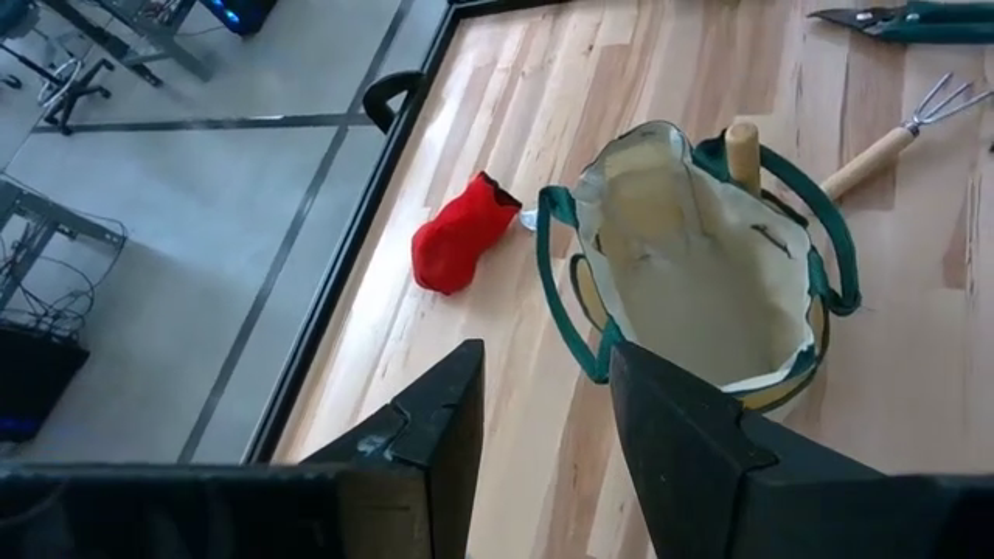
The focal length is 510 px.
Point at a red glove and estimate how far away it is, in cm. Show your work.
Location: (454, 239)
Endpoints: (422, 287), (494, 182)
Size in pixels = sqrt((494 - 422)**2 + (287 - 182)**2) = 127 px
Physical size ~ 13.0 cm
Distance from the camera = focal length * physical size / size in pixels = 510 * 13.0 / 127 = 52.2 cm
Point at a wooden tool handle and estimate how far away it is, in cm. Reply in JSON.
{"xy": [889, 146], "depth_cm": 40.4}
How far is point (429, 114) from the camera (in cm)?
69.4
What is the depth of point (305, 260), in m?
1.97
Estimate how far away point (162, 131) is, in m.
2.93
